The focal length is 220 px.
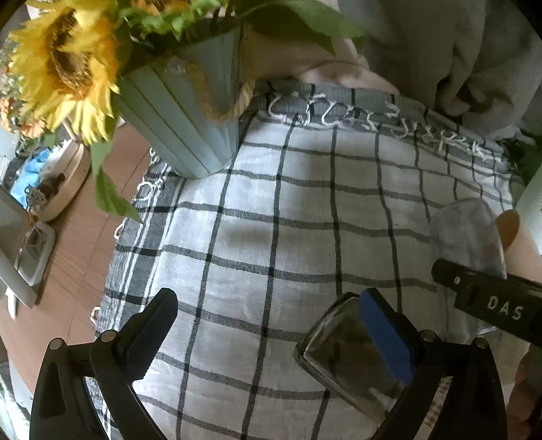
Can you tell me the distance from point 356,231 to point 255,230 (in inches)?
3.86

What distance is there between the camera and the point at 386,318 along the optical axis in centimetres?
7.6

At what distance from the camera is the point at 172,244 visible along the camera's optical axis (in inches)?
8.15

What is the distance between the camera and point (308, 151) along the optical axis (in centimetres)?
25.9

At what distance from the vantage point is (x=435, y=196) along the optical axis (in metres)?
0.216

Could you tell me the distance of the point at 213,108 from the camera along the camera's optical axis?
0.554 feet

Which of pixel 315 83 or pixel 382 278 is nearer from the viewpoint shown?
pixel 382 278

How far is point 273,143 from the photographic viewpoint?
0.269 meters

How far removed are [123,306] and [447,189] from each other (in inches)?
15.97

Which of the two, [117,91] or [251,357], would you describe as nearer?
[117,91]

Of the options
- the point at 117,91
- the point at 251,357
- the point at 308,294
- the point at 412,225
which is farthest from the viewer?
the point at 412,225

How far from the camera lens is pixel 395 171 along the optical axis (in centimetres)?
23.7

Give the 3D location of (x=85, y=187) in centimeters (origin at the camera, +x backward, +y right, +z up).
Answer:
(-28.0, -32.1, 5.9)

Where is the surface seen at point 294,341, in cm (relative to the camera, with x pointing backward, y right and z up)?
(-15.9, 2.0, -9.8)

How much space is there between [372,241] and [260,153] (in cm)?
16.4

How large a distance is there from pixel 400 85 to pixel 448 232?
0.236 meters

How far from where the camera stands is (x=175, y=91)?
0.435ft

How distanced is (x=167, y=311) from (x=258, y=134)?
0.249 m

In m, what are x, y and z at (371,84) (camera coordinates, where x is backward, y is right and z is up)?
(-0.266, 0.154, 0.208)

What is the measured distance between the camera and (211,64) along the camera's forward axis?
13.1 cm

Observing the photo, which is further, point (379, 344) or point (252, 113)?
point (252, 113)

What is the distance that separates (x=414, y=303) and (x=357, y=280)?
6.4 centimetres

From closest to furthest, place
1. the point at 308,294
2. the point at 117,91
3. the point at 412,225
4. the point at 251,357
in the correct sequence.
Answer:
the point at 117,91 → the point at 251,357 → the point at 308,294 → the point at 412,225
